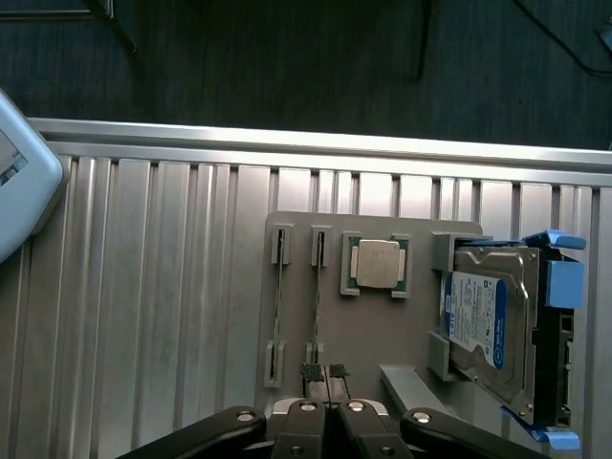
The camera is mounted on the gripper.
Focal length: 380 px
Compute the depth of the square silver processor near (379, 255) in camera coordinates. Use cm. Just the number. Answer: 34.5
Set the gripper width for the square silver processor near (379, 255): how wide is it? Use cm. Just the number. Answer: 3.9
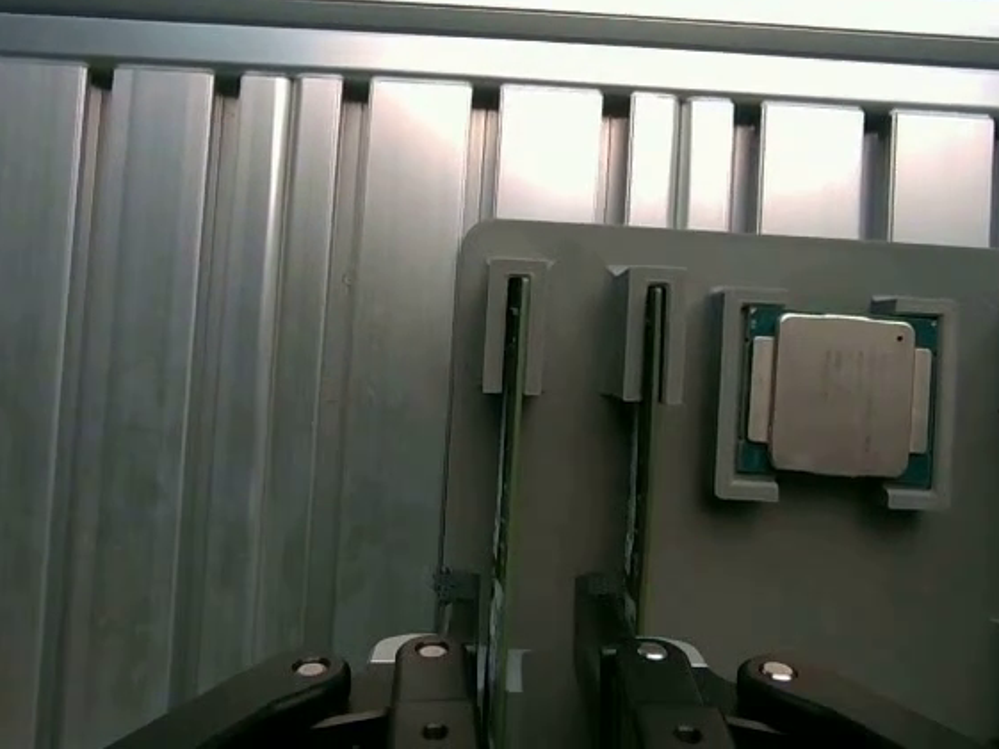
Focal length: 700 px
Compute the depth of the grey holder tray in camera coordinates. Use cm. Just the number. Answer: 19.9
